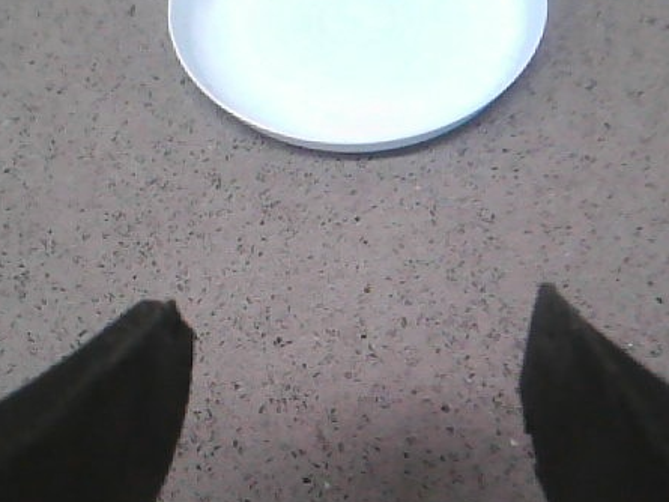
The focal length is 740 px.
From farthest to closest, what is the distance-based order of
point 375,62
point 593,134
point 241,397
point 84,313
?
point 375,62
point 593,134
point 84,313
point 241,397

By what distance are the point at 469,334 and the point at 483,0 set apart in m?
0.181

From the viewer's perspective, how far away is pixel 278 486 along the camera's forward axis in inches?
10.54

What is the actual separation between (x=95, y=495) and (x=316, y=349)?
202 mm

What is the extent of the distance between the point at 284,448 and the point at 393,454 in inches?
1.53

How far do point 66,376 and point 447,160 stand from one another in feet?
0.842

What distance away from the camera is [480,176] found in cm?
32.1

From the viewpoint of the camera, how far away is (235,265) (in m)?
0.309

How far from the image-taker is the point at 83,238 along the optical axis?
0.320 metres

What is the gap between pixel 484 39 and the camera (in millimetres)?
356

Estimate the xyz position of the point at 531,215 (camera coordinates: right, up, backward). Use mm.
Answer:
(83, 15, -310)

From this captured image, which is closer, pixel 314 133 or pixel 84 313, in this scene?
pixel 84 313

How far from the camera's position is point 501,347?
28.5 centimetres

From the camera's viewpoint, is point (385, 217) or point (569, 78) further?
point (569, 78)

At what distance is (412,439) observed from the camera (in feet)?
0.892

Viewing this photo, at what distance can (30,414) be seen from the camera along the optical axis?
0.082 m

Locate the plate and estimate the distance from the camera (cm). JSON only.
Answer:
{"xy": [357, 8], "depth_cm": 37.4}

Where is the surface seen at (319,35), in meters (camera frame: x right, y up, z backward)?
(-0.008, 0.109, -0.367)
